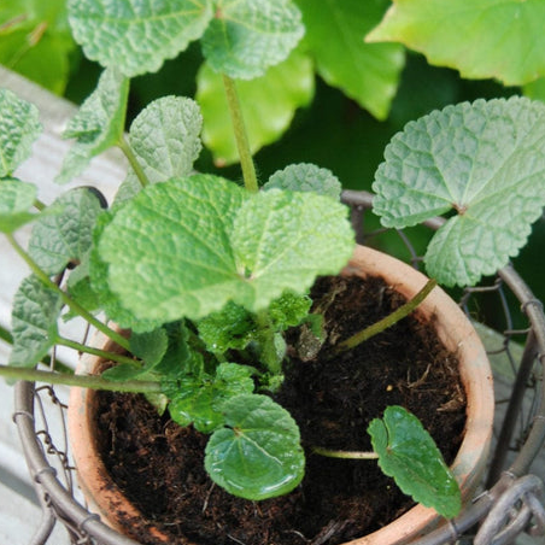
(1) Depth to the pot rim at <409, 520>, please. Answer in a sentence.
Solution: The camera sees the pot rim at <409, 520> at a depth of 0.483 m.
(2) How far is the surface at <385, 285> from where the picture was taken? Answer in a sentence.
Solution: The camera is separated from the surface at <385, 285> by 0.559 m.
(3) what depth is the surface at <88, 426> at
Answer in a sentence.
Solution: The distance from the camera to the surface at <88, 426> is 0.509 m.
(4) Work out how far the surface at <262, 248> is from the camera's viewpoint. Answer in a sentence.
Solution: The surface at <262, 248> has a depth from the camera of 0.431 m.
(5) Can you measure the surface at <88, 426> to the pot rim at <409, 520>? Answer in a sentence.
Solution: The distance separating the surface at <88, 426> and the pot rim at <409, 520> is roughly 0.114 m.
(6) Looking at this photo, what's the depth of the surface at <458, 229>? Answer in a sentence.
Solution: The surface at <458, 229> has a depth from the camera of 0.471 m.
